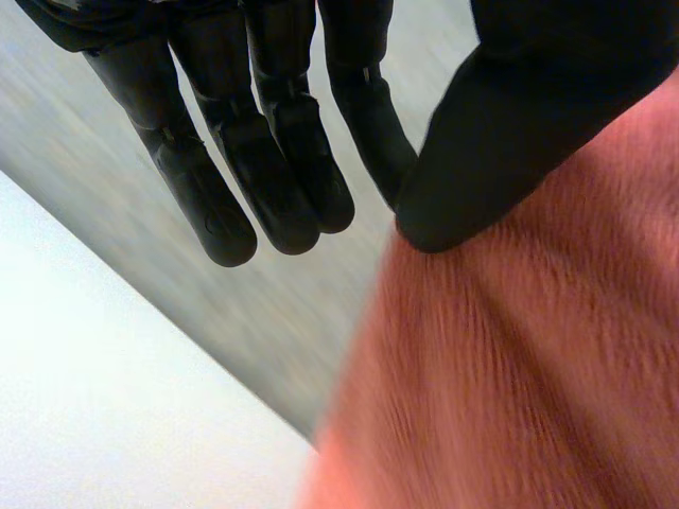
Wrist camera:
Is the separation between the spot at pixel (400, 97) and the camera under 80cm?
Yes
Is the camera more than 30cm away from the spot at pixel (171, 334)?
Yes
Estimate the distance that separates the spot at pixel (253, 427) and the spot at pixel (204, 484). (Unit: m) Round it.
0.08m
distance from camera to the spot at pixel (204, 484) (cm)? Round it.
43cm
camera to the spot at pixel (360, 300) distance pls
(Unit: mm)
550mm
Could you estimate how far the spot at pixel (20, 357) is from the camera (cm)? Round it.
40cm
